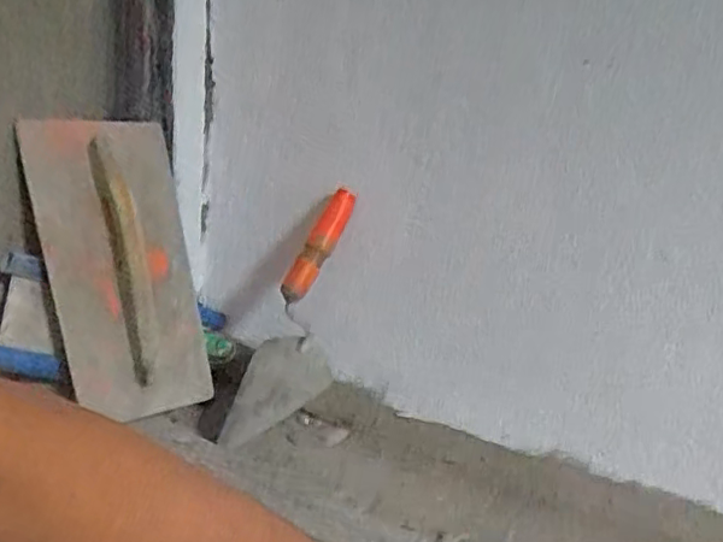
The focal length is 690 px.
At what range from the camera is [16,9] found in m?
0.65

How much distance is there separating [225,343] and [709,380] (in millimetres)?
523

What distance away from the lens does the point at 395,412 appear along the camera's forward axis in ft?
2.79

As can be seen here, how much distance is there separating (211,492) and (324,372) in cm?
44.2

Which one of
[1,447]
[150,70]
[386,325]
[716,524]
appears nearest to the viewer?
[1,447]

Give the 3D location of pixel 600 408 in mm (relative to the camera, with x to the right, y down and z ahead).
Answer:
(257, 148, 746)

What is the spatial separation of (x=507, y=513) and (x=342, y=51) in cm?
53.5

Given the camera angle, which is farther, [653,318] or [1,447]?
[653,318]

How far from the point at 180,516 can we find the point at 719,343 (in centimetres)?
56.4

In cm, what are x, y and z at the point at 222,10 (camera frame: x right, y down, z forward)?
(-15.1, -28.4, 75.6)

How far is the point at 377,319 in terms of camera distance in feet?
2.86

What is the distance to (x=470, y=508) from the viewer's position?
2.643 ft

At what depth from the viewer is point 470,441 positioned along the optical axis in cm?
81.7

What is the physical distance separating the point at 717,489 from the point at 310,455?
17.91 inches

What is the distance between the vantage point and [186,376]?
771 millimetres

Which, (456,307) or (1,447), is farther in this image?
(456,307)

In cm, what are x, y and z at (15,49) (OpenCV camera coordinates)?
(-33.4, -21.3, 67.0)

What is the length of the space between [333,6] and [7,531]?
44.5cm

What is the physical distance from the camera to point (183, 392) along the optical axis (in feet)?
2.50

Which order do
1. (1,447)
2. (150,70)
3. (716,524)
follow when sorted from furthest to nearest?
(150,70)
(716,524)
(1,447)

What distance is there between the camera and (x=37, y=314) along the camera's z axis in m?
0.71

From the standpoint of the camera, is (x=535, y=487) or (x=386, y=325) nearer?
(x=535, y=487)

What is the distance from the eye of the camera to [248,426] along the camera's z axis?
0.74m
